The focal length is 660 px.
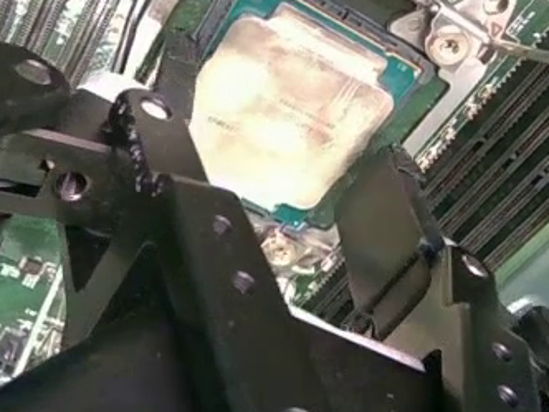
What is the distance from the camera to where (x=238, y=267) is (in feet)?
0.267

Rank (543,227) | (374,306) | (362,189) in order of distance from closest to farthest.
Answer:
(374,306) < (362,189) < (543,227)

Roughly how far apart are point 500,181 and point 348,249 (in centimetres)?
5.2

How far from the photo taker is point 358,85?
0.480ft

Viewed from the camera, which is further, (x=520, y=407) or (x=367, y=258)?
(x=367, y=258)

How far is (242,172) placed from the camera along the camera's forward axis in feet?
0.525

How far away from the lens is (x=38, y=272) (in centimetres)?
18.7

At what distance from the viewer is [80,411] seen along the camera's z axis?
6.1 cm

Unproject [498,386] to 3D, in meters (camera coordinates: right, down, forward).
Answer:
(0.029, 0.023, 0.089)

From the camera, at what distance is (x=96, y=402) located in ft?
0.206

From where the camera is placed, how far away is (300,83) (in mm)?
145

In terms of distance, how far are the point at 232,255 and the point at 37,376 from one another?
0.028 meters

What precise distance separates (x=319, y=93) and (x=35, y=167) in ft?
0.232

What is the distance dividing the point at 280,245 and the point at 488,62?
0.070 metres

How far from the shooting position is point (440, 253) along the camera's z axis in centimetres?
12.3

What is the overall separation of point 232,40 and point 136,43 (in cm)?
2.3

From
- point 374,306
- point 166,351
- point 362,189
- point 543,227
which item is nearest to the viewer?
point 166,351

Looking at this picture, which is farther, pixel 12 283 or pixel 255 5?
pixel 12 283

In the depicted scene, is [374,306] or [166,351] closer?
[166,351]

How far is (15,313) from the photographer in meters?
0.197

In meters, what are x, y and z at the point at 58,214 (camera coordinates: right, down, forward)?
(-0.034, 0.001, 0.102)

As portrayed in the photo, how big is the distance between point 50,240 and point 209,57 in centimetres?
7.5

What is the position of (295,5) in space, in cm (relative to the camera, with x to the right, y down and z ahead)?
(0.4, -4.3, 13.9)
